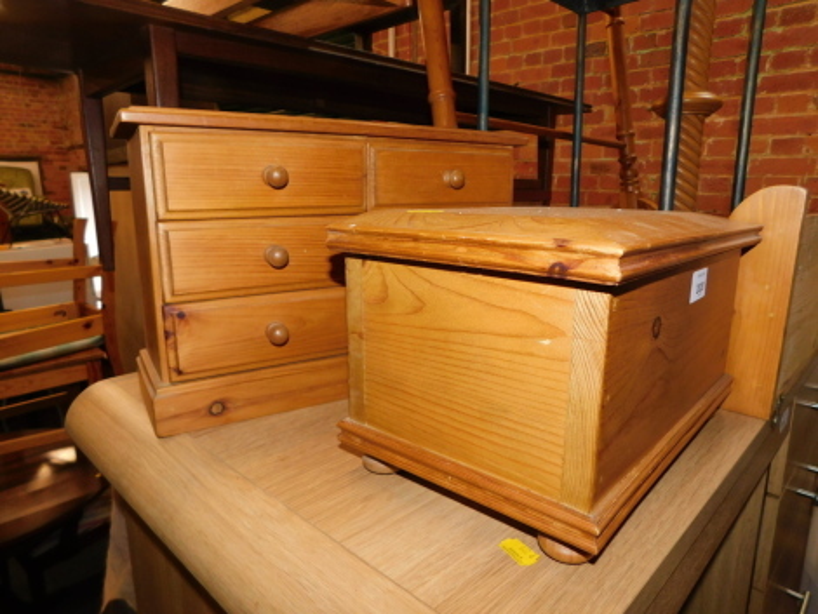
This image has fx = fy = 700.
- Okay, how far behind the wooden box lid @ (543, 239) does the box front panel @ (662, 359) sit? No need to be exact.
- around 0.10 m
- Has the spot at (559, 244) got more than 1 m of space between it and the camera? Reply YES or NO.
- NO
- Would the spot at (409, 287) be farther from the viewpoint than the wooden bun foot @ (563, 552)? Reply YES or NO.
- YES
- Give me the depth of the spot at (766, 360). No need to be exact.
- around 0.83 m
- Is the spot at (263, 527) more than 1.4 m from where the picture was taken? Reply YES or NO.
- NO
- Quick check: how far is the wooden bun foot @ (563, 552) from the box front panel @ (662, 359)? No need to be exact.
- around 0.20 m
